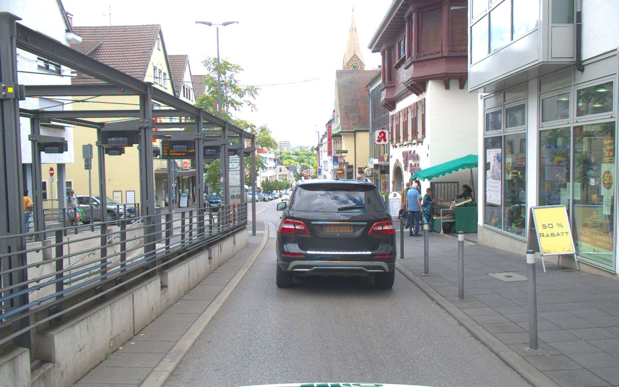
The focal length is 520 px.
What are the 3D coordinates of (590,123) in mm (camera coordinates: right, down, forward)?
(4782, -1105, 9009)

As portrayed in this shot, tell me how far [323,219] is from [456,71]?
1387 cm

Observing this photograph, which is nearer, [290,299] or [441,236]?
[290,299]

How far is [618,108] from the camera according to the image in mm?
8228

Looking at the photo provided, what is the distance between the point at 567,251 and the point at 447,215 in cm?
951

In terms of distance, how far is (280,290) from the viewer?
8216 millimetres

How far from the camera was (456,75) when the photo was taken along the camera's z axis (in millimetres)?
19688

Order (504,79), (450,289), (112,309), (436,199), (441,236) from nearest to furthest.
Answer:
(112,309) < (450,289) < (504,79) < (441,236) < (436,199)

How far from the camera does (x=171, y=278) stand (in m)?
6.82

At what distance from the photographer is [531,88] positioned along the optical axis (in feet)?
37.0

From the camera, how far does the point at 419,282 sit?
899 cm

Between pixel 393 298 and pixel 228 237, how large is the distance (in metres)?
5.03

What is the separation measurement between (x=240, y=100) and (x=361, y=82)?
38.2 m

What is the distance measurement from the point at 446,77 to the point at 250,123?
9.04 metres

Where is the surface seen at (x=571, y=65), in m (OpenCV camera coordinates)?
(4.72, -2.18, 9.57)

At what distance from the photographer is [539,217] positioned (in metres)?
9.55

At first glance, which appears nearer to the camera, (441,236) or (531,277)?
(531,277)

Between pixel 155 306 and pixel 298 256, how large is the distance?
2.19 meters

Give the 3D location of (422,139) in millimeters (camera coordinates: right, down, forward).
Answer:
(4464, -2012, 21524)

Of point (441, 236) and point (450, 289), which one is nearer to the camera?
point (450, 289)

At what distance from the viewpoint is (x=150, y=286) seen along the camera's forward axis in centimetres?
589

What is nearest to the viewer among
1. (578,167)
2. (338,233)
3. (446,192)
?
(338,233)

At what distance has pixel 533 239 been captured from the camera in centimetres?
987
